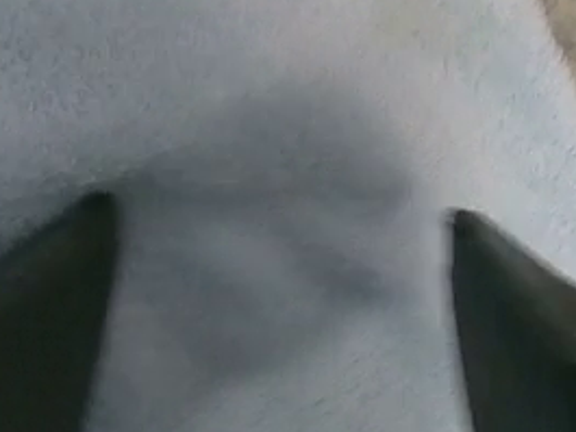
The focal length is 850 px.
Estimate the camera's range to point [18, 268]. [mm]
112 millimetres

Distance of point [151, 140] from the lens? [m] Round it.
0.16 metres

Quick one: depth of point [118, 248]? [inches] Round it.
6 inches

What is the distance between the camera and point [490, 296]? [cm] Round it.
12 centimetres

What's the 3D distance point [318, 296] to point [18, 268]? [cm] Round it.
8 centimetres

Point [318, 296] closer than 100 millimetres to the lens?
No

